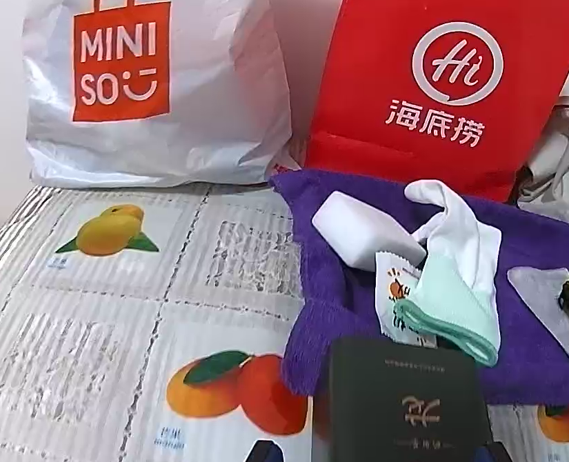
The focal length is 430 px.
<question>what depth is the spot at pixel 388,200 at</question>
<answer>About 37.6 centimetres from the camera.</answer>
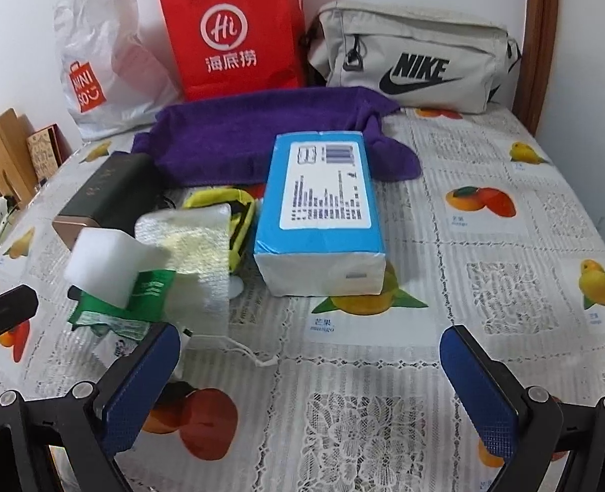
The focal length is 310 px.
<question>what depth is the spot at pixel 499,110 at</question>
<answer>About 46.6 centimetres from the camera.</answer>
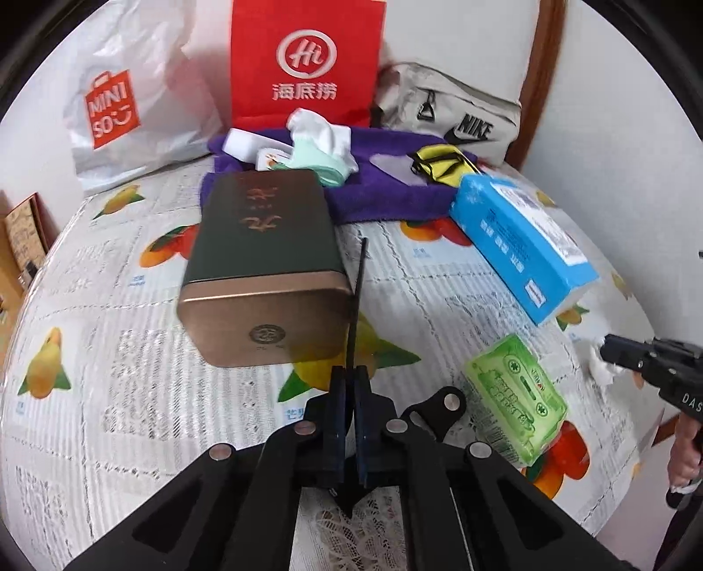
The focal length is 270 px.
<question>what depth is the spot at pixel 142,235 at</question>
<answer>About 20.4 centimetres from the camera.</answer>
